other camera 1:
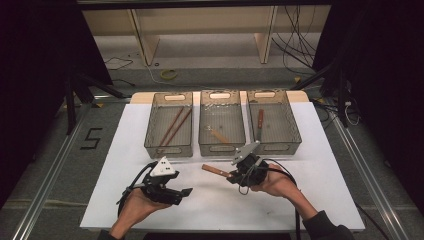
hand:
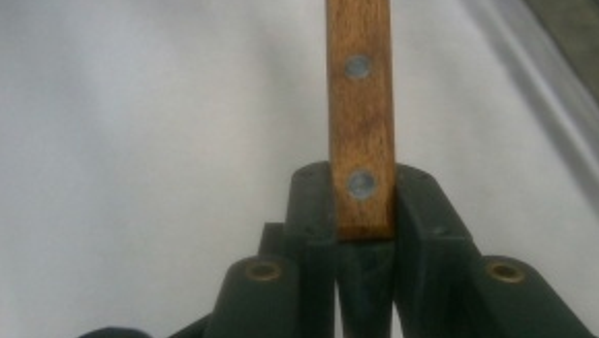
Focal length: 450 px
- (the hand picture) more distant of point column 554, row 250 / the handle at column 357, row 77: point column 554, row 250
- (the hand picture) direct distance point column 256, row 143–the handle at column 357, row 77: 9.4cm
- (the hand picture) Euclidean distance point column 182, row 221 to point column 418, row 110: 9.9cm
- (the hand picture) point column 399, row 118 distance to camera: 17.4cm
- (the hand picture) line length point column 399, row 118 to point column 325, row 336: 11.6cm
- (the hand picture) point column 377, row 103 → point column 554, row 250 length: 10.8cm
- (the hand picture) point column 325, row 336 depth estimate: 7.4cm
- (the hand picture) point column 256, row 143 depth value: 17.5cm
